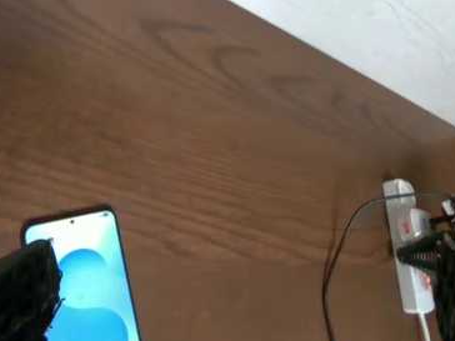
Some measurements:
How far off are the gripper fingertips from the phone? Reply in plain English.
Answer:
That's about 28 cm.
